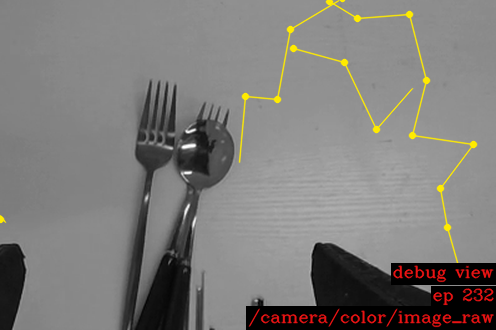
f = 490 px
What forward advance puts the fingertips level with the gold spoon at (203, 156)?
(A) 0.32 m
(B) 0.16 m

(B)

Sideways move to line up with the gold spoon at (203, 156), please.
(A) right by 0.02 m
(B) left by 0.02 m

(A)

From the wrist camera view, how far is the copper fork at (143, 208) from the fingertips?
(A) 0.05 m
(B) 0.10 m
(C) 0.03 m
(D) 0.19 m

(D)

